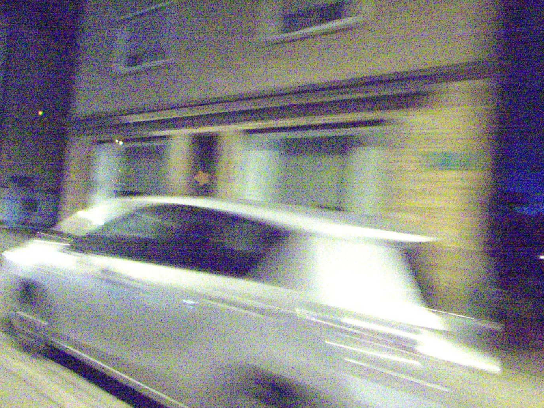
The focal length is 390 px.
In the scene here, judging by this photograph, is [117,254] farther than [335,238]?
Yes

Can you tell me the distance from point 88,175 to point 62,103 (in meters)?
8.07

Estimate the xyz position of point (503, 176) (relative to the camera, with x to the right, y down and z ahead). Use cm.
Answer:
(813, -92, 1414)

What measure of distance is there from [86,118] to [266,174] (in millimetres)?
5300

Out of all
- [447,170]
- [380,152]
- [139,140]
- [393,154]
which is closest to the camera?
[447,170]

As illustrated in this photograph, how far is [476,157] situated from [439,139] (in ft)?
1.69

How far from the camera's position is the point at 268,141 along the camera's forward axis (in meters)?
7.46

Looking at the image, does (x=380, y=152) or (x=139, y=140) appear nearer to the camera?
(x=380, y=152)

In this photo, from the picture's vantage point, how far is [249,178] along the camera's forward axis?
25.1ft

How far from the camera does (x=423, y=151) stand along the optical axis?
18.4ft

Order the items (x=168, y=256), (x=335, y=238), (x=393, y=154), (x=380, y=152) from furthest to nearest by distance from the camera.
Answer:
(x=380, y=152), (x=393, y=154), (x=168, y=256), (x=335, y=238)

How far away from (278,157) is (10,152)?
1203 centimetres

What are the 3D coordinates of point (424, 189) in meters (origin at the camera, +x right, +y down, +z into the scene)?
(2.13, -0.19, 5.54)

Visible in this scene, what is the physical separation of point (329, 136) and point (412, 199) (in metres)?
1.90

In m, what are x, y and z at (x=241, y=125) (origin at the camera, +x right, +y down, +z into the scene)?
(-0.58, -1.42, 7.32)

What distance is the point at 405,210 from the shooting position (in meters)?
5.62

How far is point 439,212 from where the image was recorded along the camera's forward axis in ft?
17.8

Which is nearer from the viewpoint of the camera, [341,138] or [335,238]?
[335,238]

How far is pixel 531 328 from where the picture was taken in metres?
8.42

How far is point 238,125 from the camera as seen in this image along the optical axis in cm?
737

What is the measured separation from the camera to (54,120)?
1557cm

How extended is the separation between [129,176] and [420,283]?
8771 millimetres

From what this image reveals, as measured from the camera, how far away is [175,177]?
8.06 m
